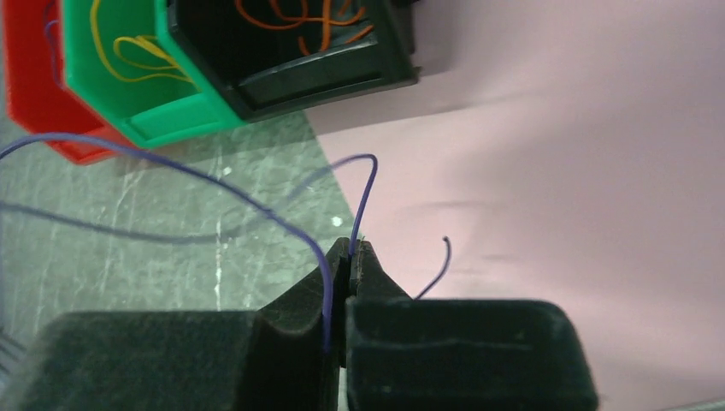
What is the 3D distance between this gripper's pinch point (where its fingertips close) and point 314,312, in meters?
0.073

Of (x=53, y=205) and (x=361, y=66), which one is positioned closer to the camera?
(x=361, y=66)

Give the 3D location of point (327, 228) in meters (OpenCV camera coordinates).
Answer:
(-0.027, 0.016, 0.245)

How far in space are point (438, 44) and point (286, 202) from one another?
14.2 cm

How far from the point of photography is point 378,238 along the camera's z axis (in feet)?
0.738

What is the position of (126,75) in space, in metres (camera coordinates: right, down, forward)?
(-0.185, -0.097, 0.280)

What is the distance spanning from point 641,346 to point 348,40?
0.219 meters

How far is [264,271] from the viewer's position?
276mm

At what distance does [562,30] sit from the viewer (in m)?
0.173

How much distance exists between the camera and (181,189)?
0.326 m

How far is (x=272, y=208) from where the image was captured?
0.270m

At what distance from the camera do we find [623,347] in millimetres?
163

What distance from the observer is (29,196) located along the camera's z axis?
1.640 ft

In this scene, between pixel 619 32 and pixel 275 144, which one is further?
pixel 275 144

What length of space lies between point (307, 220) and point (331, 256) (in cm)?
13.6

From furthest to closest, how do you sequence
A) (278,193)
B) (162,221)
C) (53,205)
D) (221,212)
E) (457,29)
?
(53,205)
(162,221)
(221,212)
(278,193)
(457,29)

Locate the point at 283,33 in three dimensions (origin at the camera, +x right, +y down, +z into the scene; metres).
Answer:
(-0.057, -0.113, 0.247)

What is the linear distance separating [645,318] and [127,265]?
0.425m

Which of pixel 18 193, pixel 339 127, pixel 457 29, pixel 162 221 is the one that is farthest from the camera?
pixel 18 193

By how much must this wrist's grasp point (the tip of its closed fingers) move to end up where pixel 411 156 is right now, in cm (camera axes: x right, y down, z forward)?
(3.0, -4.6, 6.4)

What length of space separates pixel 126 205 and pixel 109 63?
15.7 centimetres

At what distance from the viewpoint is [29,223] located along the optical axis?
502 mm

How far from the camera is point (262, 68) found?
23.7cm

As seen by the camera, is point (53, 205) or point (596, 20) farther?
point (53, 205)

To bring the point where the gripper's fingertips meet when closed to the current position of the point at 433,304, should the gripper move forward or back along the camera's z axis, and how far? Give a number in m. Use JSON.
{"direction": "back", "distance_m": 0.114}

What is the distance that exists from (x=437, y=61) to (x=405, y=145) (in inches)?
1.94

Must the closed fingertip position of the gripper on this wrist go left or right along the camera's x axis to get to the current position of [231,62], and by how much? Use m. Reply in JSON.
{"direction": "left", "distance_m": 0.076}
